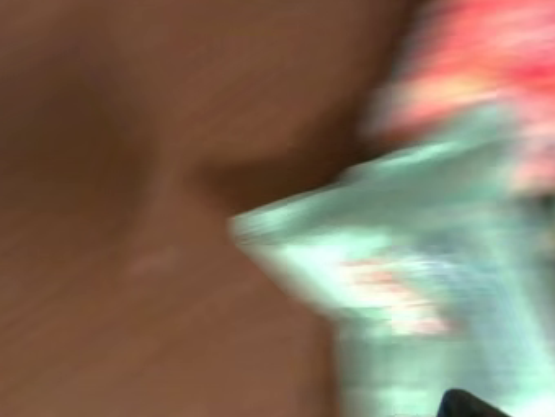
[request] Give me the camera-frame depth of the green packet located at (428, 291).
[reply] 195 millimeters
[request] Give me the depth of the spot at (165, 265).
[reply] 216 millimeters
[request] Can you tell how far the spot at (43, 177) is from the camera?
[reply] 218 millimeters
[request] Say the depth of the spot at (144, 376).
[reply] 217 millimeters
